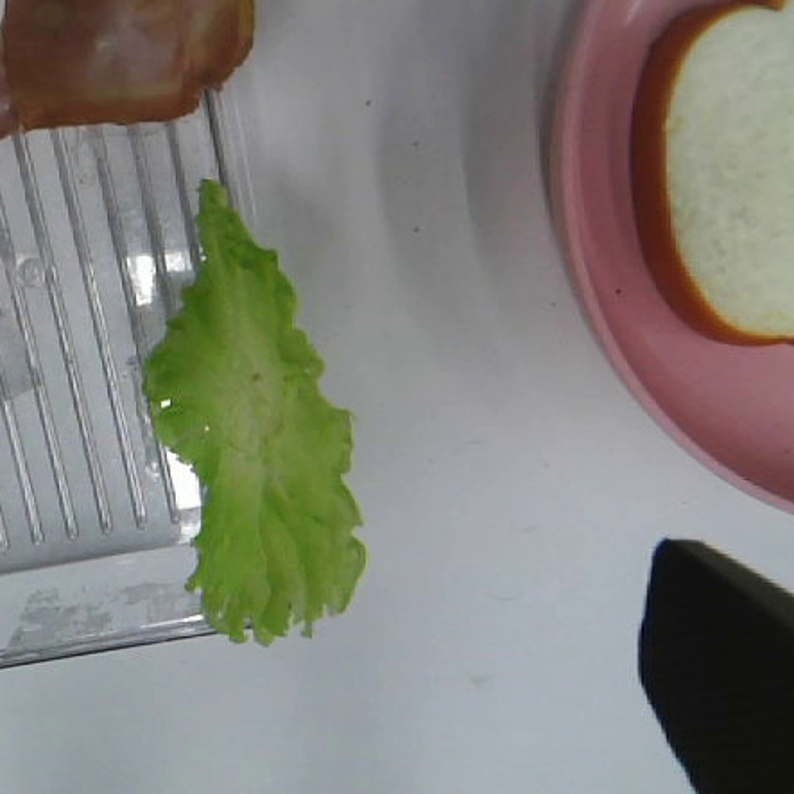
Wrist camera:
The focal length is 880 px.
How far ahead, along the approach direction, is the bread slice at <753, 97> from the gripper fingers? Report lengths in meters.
around 0.144 m

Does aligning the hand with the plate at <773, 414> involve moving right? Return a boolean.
true

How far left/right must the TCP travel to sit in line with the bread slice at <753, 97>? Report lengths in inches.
right by 4.9 in

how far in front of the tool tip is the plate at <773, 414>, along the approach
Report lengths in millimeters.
around 144 mm

